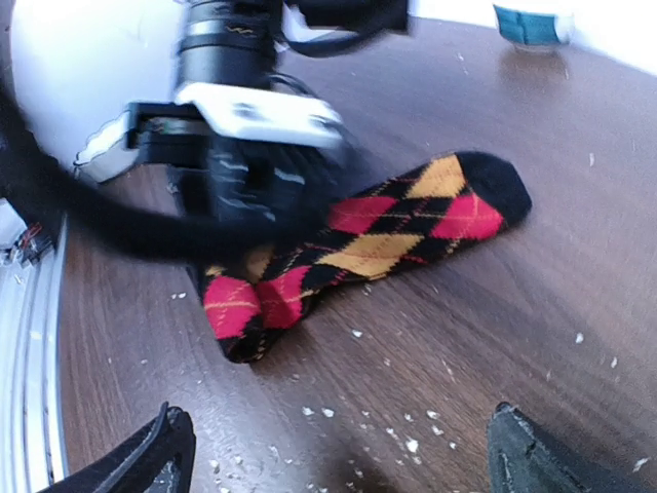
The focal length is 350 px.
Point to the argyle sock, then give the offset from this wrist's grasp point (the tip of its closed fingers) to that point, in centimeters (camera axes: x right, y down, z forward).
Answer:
[390, 241], offset (3.0, -5.6, 9.9)

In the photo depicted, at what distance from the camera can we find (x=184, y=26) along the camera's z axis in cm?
14.8

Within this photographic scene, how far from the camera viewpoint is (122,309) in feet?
0.728

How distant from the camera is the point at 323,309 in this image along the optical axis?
7.18 inches

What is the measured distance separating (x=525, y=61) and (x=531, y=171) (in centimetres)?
24.1

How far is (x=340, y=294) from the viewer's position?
0.187m

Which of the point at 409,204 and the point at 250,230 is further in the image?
the point at 409,204

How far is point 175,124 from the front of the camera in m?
0.136

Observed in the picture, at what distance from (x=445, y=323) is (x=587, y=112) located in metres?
0.257

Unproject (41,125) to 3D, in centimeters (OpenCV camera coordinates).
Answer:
(-55.2, -22.4, 47.0)

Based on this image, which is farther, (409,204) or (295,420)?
(409,204)

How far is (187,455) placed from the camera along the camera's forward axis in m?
0.090

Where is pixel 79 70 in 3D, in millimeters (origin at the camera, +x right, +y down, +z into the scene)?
(-464, -318, 463)

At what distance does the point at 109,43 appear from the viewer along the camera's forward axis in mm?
470

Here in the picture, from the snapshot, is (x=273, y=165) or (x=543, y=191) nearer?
(x=273, y=165)

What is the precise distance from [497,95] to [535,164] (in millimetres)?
121

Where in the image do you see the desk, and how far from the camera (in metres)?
(575, 154), 0.213 metres

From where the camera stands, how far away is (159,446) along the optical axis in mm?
74

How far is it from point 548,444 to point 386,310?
0.113 meters
